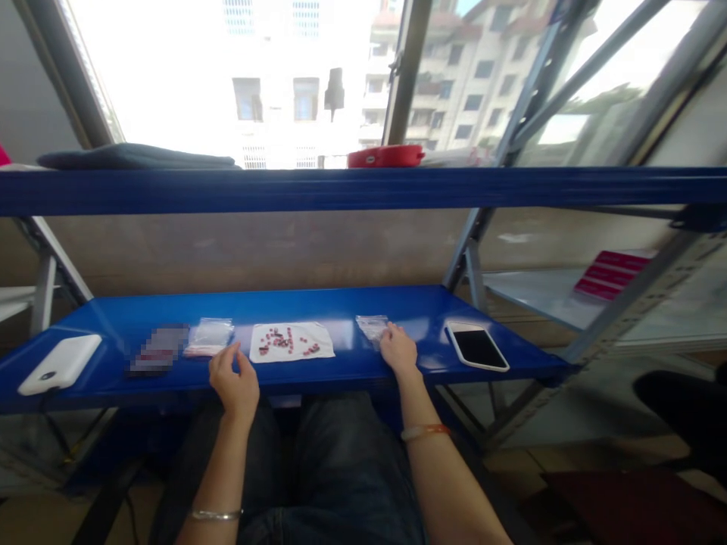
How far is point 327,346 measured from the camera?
503 millimetres

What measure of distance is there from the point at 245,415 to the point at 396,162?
452 millimetres

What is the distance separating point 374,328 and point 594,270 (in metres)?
0.591

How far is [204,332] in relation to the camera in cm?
44.7

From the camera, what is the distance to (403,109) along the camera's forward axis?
771 millimetres

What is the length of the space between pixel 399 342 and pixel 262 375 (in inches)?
10.77

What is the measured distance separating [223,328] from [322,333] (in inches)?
8.82

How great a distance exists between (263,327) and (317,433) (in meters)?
0.285

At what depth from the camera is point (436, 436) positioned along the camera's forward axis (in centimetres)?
34.6

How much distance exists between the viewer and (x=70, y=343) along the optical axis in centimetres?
34.1

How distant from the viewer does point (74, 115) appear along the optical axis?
1.492 feet

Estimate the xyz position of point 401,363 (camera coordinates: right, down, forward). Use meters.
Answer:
(0.058, 0.205, 0.442)

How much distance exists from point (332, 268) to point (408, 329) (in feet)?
1.384

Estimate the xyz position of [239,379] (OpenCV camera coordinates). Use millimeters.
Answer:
(-174, 205, 310)

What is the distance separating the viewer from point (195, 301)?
2.821 ft

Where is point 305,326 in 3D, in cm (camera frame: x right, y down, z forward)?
(-13.9, 17.1, 56.1)

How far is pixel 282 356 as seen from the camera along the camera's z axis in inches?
17.74

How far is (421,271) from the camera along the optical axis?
4.039 feet
